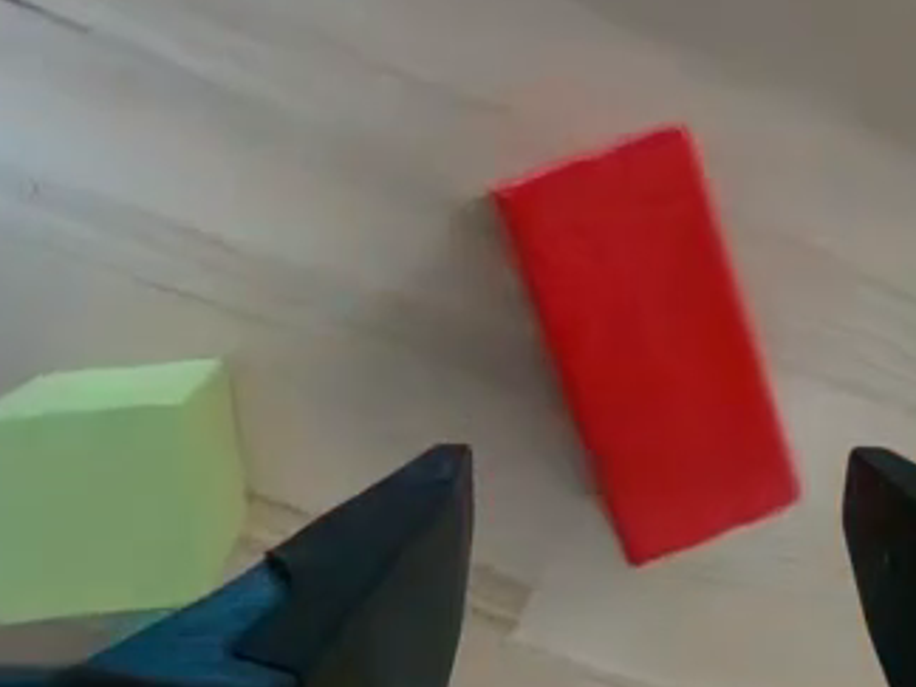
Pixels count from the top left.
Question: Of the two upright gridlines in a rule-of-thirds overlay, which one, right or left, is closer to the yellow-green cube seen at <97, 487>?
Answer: left

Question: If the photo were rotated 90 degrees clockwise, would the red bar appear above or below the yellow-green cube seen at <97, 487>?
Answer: below

